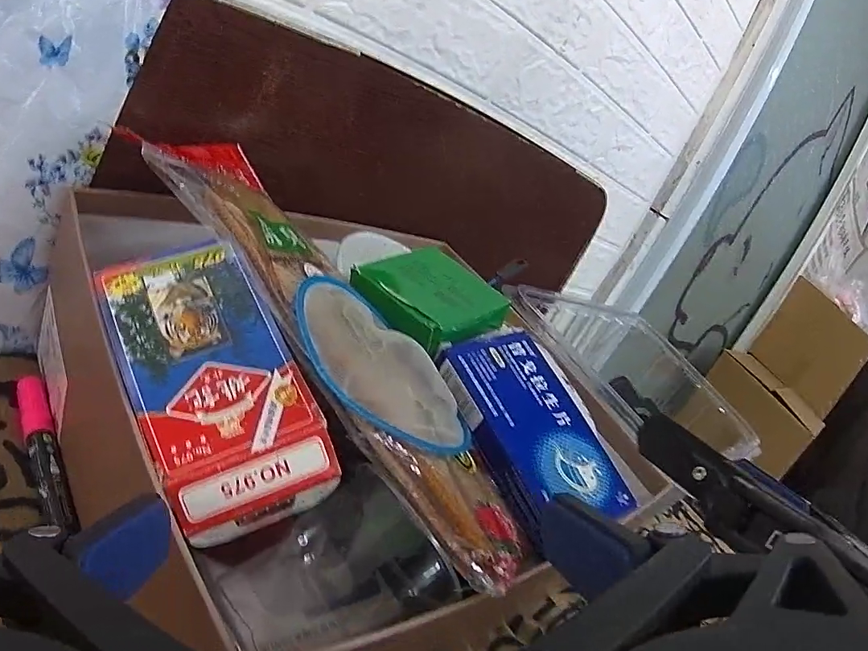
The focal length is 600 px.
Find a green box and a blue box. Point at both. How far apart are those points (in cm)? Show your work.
Green box: at (428, 291), depth: about 28.2 cm
Blue box: at (540, 428), depth: about 25.2 cm
Offset in the image plane: about 7.8 cm
Depth offset = 28.2 - 25.2 = 3.0 cm
Distance = sqrt(offset in the image plane^2 + depth offset^2) = sqrt(7.8^2 + 3.0^2) = 8.4 cm
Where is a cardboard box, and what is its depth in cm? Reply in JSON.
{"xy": [66, 323], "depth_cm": 25.9}
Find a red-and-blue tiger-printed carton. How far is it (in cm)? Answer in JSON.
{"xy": [215, 388], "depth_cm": 19.4}
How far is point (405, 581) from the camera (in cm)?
19.5
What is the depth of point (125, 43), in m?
0.256
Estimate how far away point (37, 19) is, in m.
0.223
